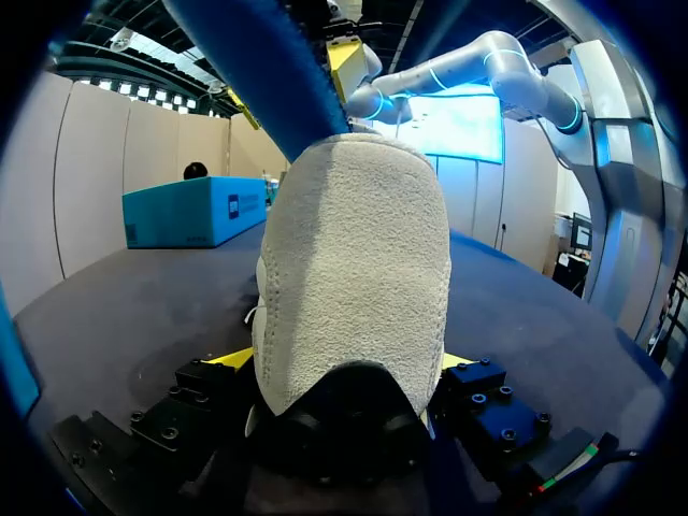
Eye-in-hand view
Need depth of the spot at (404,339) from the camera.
7.5cm, roughly.
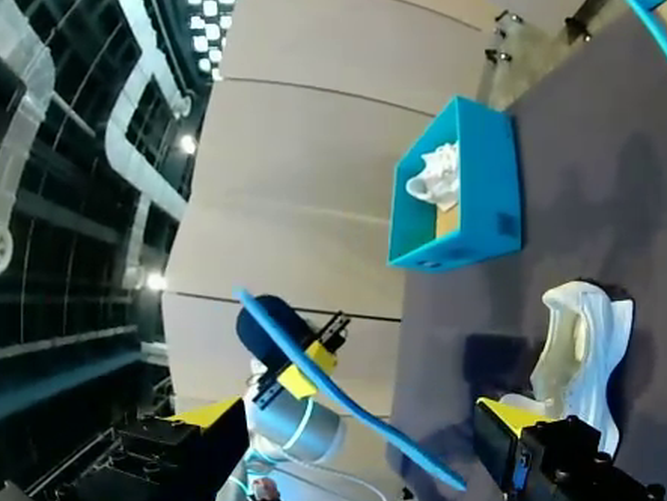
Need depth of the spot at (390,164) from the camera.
203.8cm, roughly.
